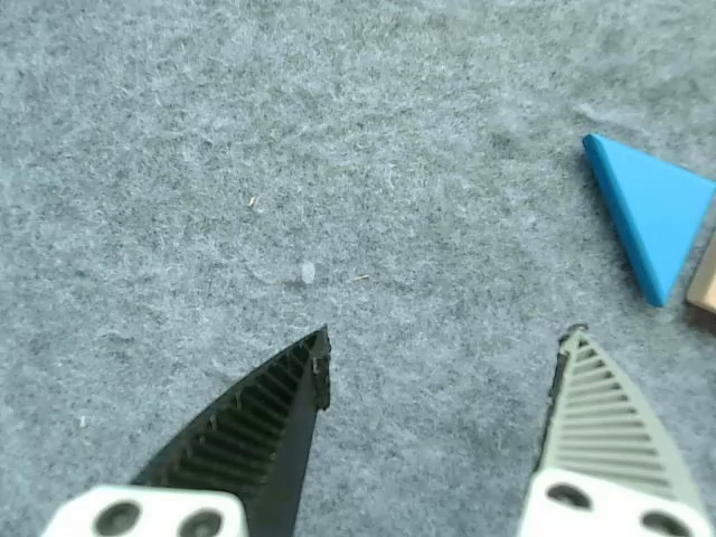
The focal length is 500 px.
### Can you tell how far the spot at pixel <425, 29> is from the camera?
139 mm

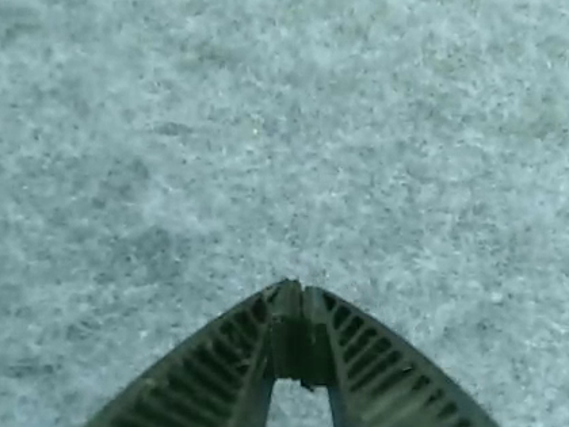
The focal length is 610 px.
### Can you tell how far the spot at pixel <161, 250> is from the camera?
141 mm

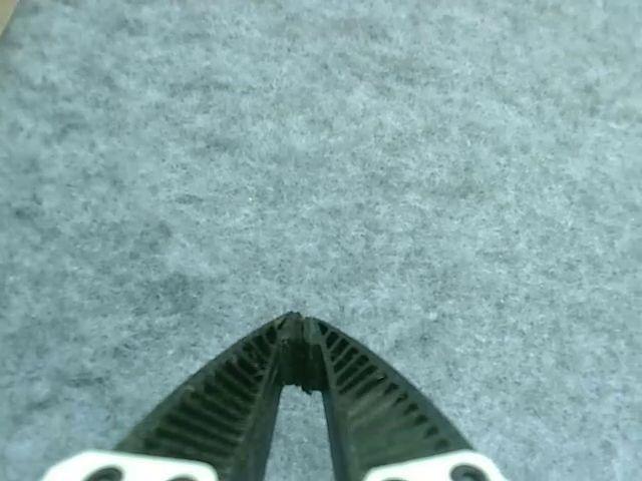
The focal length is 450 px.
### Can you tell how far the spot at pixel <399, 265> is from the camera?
152 mm

